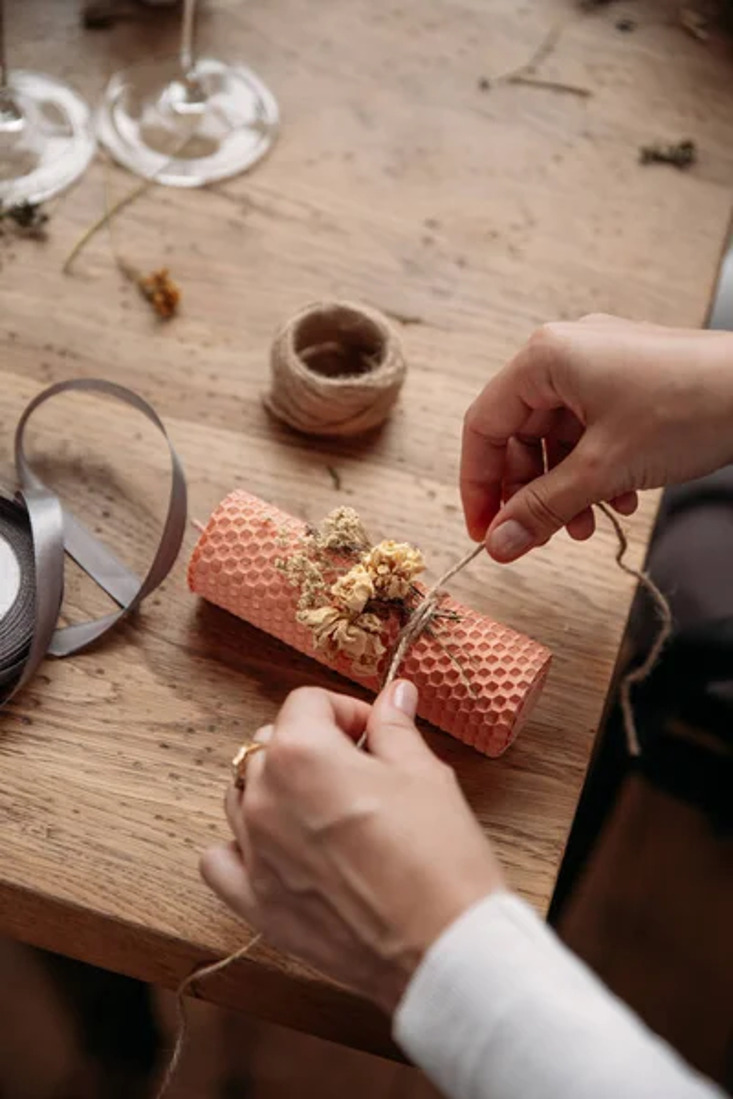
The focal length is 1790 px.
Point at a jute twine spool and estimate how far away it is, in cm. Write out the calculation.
Position in the image: (336, 370)
Edge pixels: (279, 418), (389, 323)
Apparent size = sqrt((389 - 279)^2 + (418 - 323)^2) = 145 px
Actual size: about 5.6 cm
Depth = focal length * actual size / apparent size = 1790 * 5.6 / 145 = 69.1 cm
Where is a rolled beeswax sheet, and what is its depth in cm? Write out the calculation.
Position in the image: (438, 663)
Edge pixels: (200, 539), (530, 707)
Apparent size = sqrt((530 - 200)^2 + (707 - 539)^2) = 370 px
Actual size: about 13.0 cm
Depth = focal length * actual size / apparent size = 1790 * 13.0 / 370 = 62.9 cm
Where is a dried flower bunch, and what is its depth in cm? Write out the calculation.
Position in the image: (350, 587)
Edge pixels: (339, 508), (361, 673)
Apparent size = sqrt((361 - 339)^2 + (673 - 508)^2) = 166 px
Actual size: about 5.7 cm
Depth = focal length * actual size / apparent size = 1790 * 5.7 / 166 = 61.5 cm
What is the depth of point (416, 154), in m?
0.806
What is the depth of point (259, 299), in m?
0.748
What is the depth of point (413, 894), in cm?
53.8
